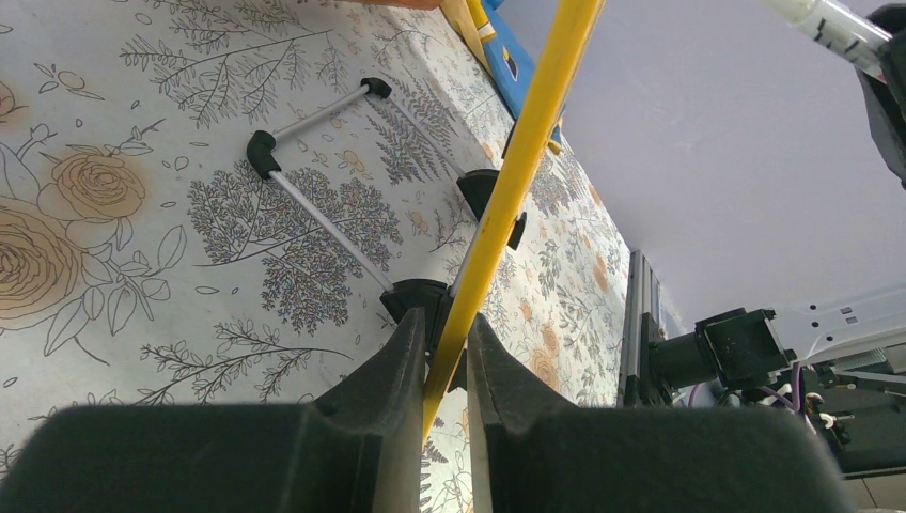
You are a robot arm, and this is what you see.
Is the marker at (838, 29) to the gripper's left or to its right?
The marker at (838, 29)? right.

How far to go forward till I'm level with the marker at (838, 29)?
Estimated 5.9 cm.

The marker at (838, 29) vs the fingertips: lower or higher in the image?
The marker at (838, 29) is higher in the image.

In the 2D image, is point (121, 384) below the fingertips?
Yes.

